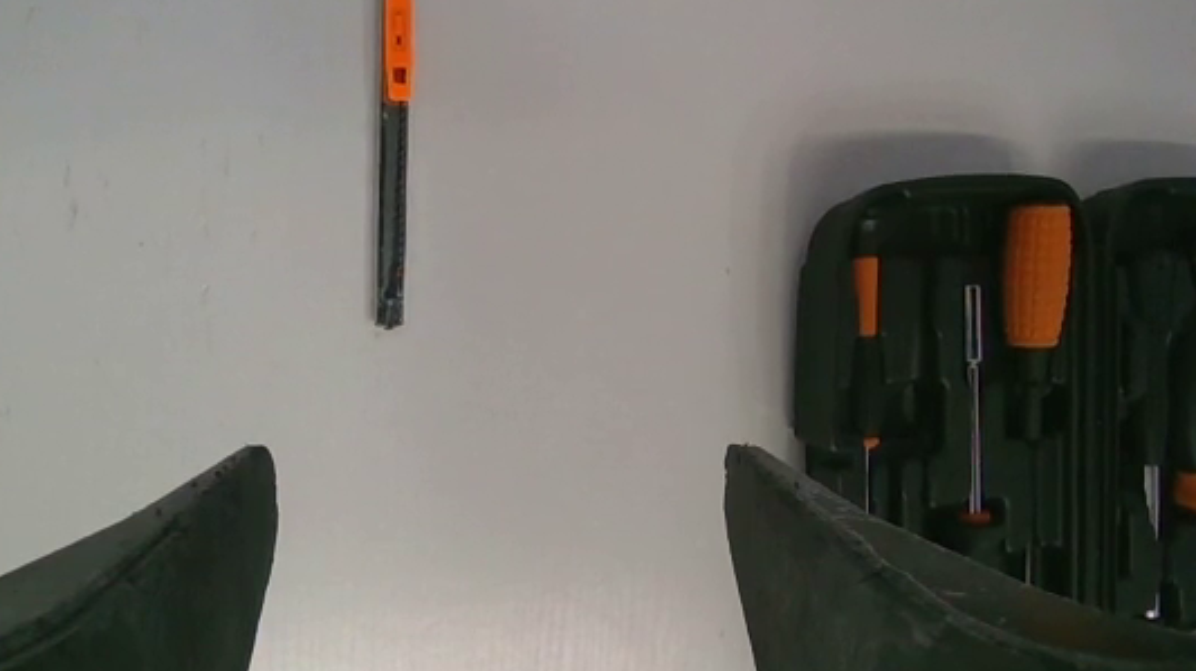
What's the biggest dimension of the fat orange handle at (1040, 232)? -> 6 cm.
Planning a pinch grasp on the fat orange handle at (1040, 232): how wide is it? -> 3 cm.
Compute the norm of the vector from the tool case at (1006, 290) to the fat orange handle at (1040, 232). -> 3 cm.
